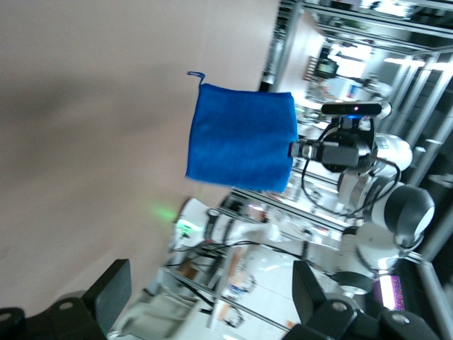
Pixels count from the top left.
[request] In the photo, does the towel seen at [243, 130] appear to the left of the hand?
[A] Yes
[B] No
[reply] [B]
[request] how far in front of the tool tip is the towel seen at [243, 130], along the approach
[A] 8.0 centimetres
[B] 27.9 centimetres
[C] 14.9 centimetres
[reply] [B]
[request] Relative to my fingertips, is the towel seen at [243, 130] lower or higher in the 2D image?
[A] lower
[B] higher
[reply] [B]
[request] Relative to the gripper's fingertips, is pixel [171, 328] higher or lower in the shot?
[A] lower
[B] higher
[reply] [A]
